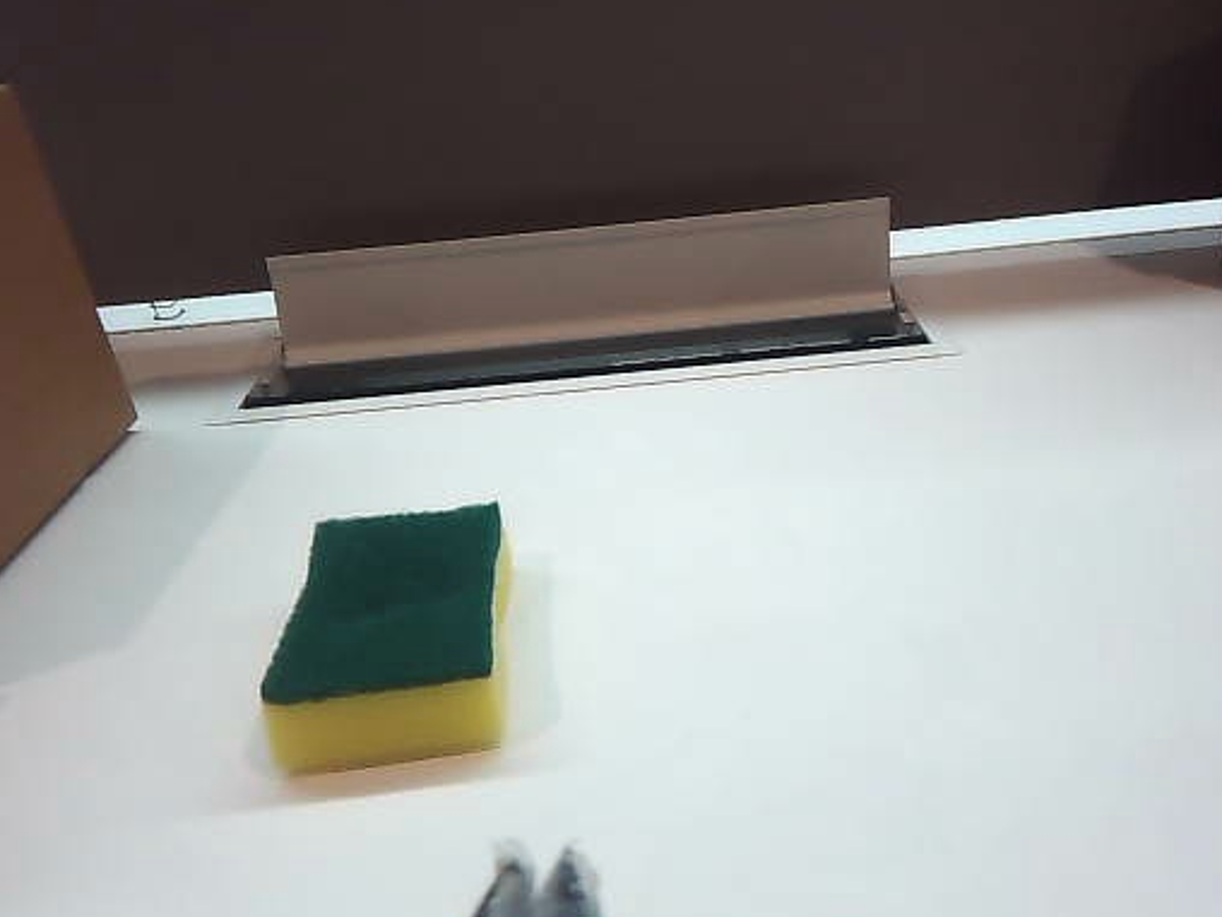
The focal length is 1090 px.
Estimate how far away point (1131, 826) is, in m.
0.292
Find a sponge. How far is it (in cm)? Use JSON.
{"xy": [386, 672], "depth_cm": 33.2}
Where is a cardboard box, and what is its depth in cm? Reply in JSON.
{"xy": [1, 400], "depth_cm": 46.4}
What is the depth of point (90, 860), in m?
0.314
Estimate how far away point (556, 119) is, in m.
0.648
